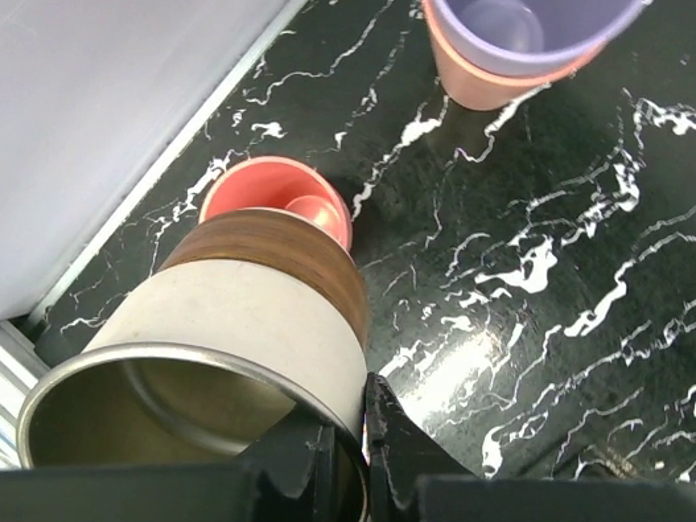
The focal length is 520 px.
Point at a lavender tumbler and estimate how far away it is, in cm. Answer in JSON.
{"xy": [522, 35], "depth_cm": 31.9}
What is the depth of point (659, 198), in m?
0.34
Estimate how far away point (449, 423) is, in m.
0.38
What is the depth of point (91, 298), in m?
0.39
